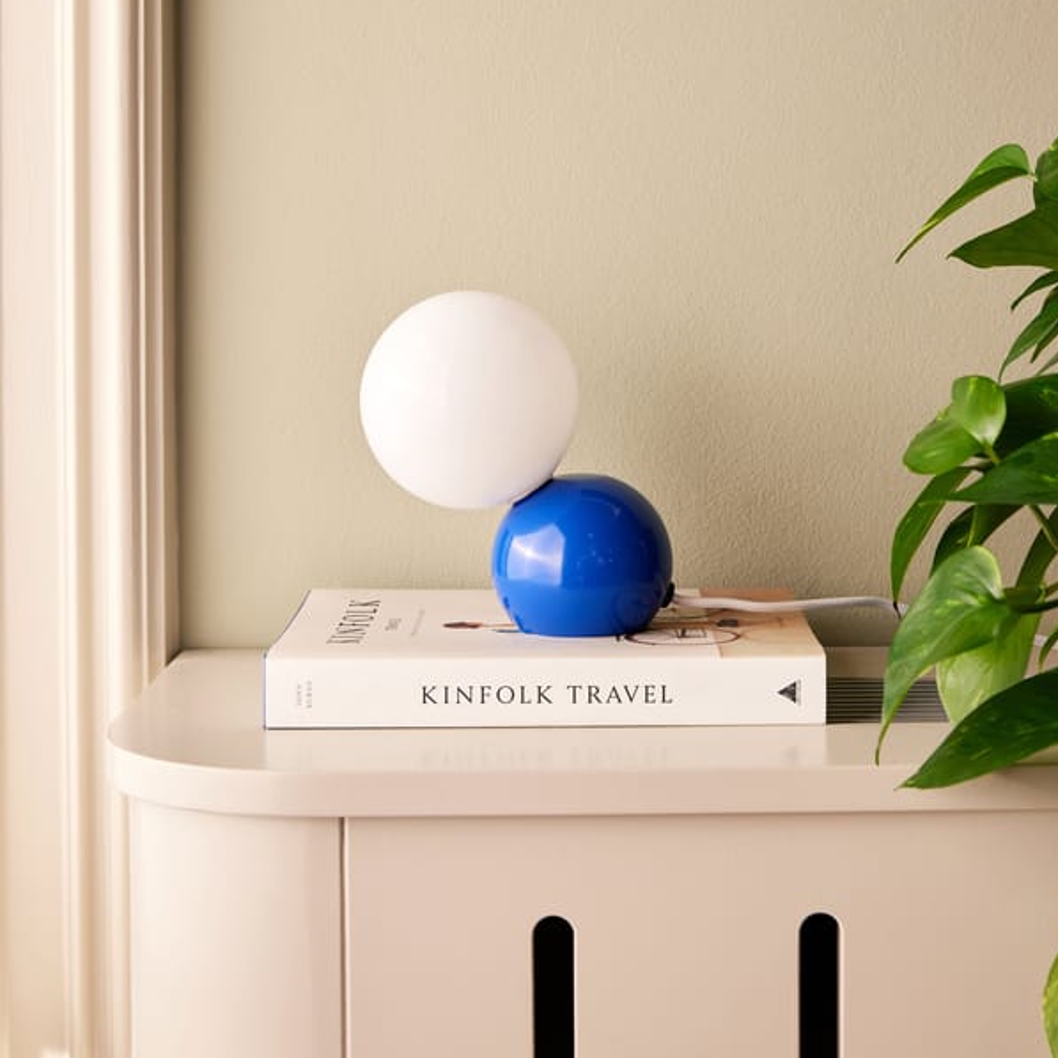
**Camera-to-large green leaf at 1034,725 range, in metres?**
1.17m

**please estimate depth for the blue glossy sphere base
In metres, please.**
1.36m

**the depth at the table lamp, in metres?**
1.37m

**Distance of the book spine from the lens, in metres?**
1.32m

**Am I right that point 757,287 is closer to the camera than the hardcover book, or not? Return a boolean.**
false

**how much further is point 110,275 than point 886,881 from the cam
In metres, please.**
0.23m

**Is point 931,64 at less than 2m from the camera? Return a boolean.**
true

**In the actual world, the book spine at 539,692 is how far from point 757,287, in metres?**
0.33m

